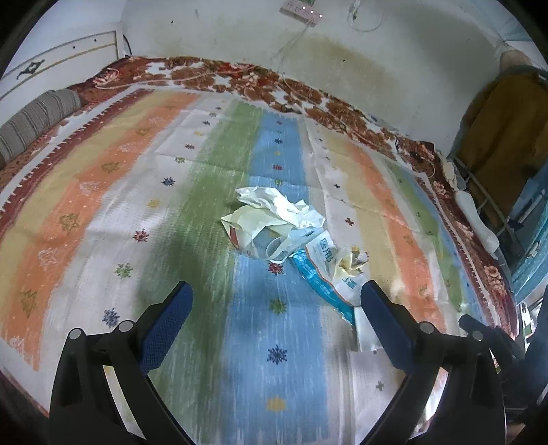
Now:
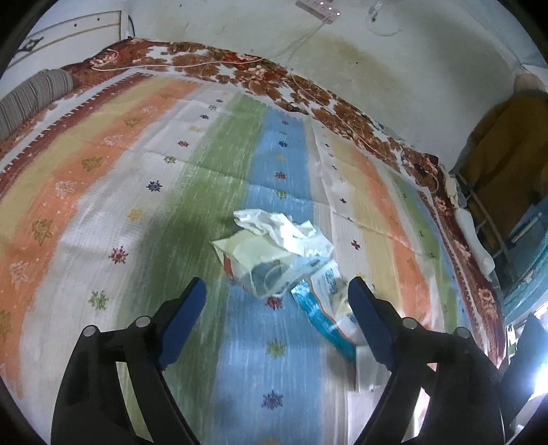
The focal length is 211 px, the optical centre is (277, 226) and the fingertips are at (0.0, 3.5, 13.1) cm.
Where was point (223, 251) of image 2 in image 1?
[229, 222]
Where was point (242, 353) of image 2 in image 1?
[248, 309]
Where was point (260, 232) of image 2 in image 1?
[258, 206]
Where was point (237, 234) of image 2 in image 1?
[239, 208]
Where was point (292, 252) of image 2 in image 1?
[287, 221]
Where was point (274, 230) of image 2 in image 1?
[269, 203]
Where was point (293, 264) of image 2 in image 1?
[290, 235]
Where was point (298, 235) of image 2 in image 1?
[293, 210]
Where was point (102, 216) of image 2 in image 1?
[125, 206]
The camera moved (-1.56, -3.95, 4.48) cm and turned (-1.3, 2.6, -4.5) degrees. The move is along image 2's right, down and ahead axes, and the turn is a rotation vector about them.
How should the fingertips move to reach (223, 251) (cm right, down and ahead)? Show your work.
Same point in image 1: (229, 222)
Lens distortion: small
Corrected for the turn = (229, 222) rotated by (1.3, -2.6, 4.5) degrees = (219, 213)
Parallax in y = 213 - 251 = -38 px
Pixels from centre = 213 - 226 = -13 px
Depth = (focal length · move down - pixels from centre · move ahead) / parallax = (211 · (-3.95) - (-13) · 4.48) / (-38) = (-833.45 - (-58.24)) / (-38) = -775.21 / (-38) = 20.4 cm
Right of the camera = (x - centre x) · depth / focal length = (223 - 277) · 20.4 / 211 = -5.2 cm
Down from the camera = (y - centre y) · depth / focal length = (251 - 226) · 20.4 / 211 = 2.4 cm
From the fingertips = (right, down, depth) - fingertips = (-5.2, 2.4, 20.4) - (0.0, 3.5, 13.1) = (-5.2, -1.1, 7.3) cm
Is that point where the fingertips would close? no
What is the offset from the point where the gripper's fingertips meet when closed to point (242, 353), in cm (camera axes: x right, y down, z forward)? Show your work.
Same point in image 1: (248, 309)
Lens distortion: too large to triangulate
Depth ≈ 18.1 cm
Right of the camera ≈ -3.5 cm
Down from the camera ≈ 12.8 cm
From the fingertips = (right, down, depth) - fingertips = (-3.5, 12.8, 18.1) - (0.0, 3.5, 13.1) = (-3.5, 9.3, 5.0) cm
Is that point where the fingertips would close? no
